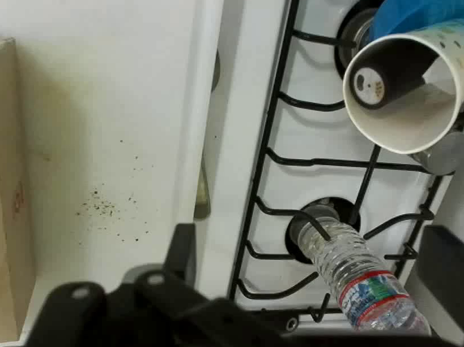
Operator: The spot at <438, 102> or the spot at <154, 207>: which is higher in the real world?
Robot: spot at <438, 102>
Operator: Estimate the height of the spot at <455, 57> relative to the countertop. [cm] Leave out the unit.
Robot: 8
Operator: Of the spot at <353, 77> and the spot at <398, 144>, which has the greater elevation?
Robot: spot at <398, 144>
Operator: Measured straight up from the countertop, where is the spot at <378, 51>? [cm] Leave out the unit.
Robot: 4
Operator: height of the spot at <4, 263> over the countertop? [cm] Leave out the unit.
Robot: 8
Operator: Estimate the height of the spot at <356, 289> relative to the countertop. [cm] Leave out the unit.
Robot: 6
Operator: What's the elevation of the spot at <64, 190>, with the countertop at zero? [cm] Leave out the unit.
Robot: 0
